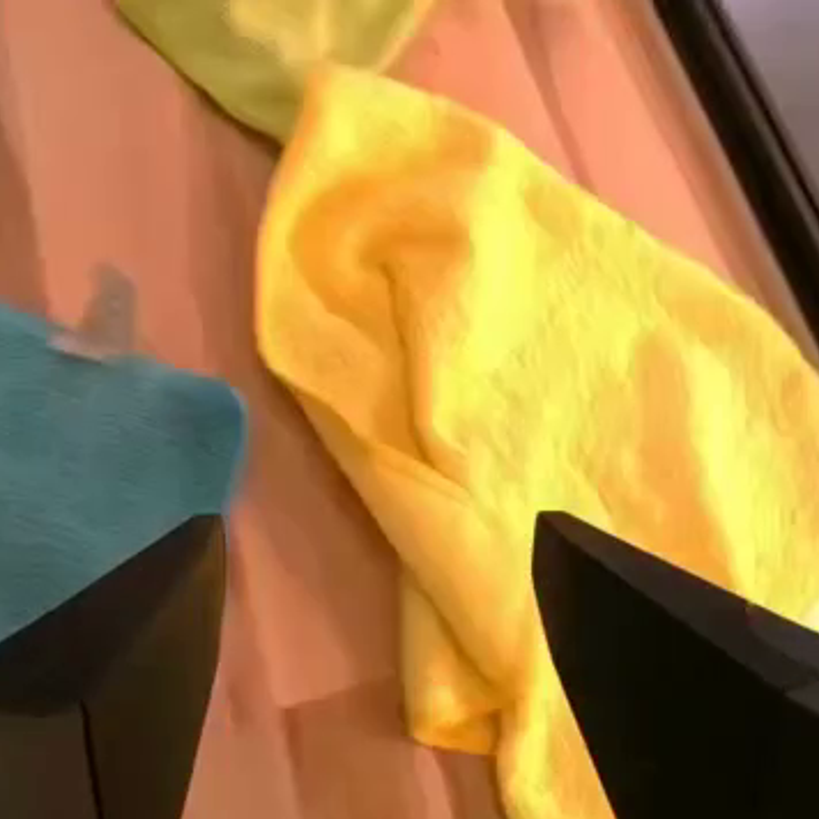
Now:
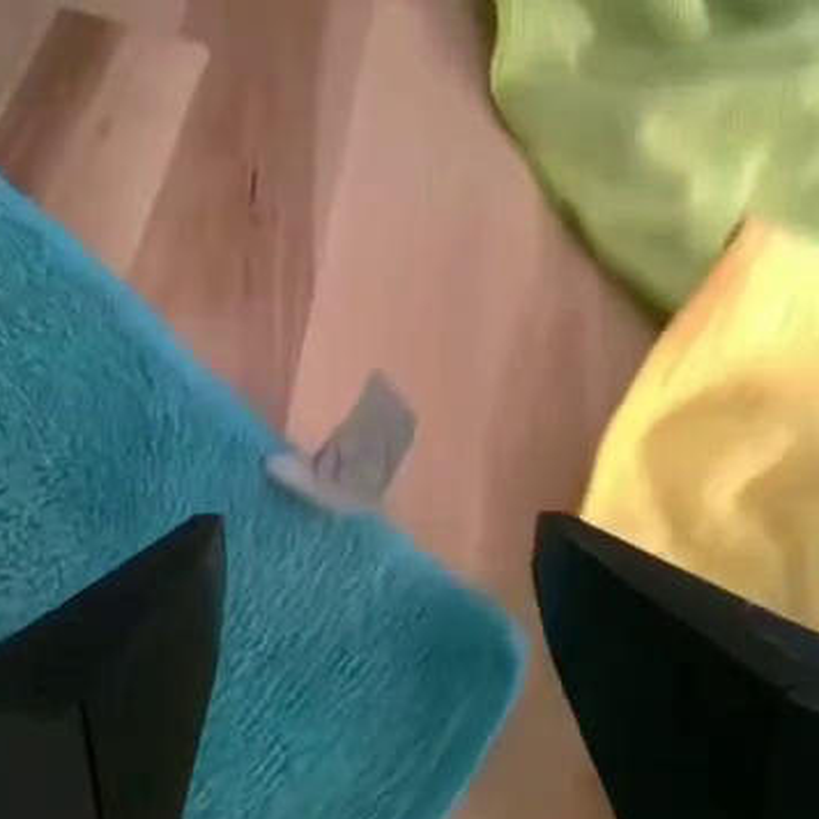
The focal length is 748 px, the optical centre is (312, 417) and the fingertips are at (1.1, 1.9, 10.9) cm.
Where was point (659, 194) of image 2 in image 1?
[261, 57]
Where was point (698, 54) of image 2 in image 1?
out of view
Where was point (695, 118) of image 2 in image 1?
out of view
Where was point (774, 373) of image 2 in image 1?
[357, 171]
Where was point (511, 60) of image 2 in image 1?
out of view
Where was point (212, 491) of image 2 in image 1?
[19, 373]
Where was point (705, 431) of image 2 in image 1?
[324, 221]
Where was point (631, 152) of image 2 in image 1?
[235, 30]
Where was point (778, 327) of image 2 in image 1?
[354, 137]
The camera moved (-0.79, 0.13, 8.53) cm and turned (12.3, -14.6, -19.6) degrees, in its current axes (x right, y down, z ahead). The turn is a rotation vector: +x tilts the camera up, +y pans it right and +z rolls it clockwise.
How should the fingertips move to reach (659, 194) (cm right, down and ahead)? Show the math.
Match in image 1: (261, 57)
Lens distortion: small
Without the rotation = (261, 57) rotated by (-12.3, 14.6, 19.6) degrees = (540, 264)
Shift in x = 540 - 659 = -119 px
Pixels from centre = 540 - 312 = 228 px
Depth = (focal length · move right - pixels from centre · move ahead) / shift = (748 · (-0.79) - 228 · 8.53) / (-119) = (-590.92 - 1944.84) / (-119) = -2535.76 / (-119) = 21.3 cm
Right of the camera = (x - centre x) · depth / focal length = (659 - 312) · 21.3 / 748 = 9.9 cm
Down from the camera = (y - centre y) · depth / focal length = (194 - 417) · 21.3 / 748 = -6.4 cm
Offset = (right, down, depth) - fingertips = (9.9, -6.4, 21.3) - (1.1, 1.9, 10.9) = (8.8, -8.3, 10.4) cm
Would closing now pinch that exact spot? no
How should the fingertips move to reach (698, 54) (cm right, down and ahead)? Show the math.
Match in image 1: out of view, so can't triangulate
Depth by eye ≈ 22.4 cm
Right of the camera ≈ 11.7 cm
Down from the camera ≈ -11.0 cm
Offset = (right, down, depth) - fingertips = (11.7, -11.0, 22.4) - (1.1, 1.9, 10.9) = (10.6, -12.9, 11.5) cm
Would closing now pinch that exact spot? no
